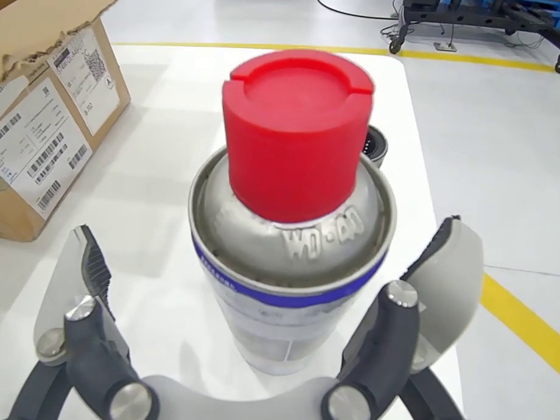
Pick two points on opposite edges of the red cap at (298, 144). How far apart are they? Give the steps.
Physical size ≈ 4.0 cm
Edges: (298, 50), (298, 221)
Apparent size = 221 - 50 = 171 px
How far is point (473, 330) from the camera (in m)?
0.752
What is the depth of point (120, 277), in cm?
24.4
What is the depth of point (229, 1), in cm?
236.4
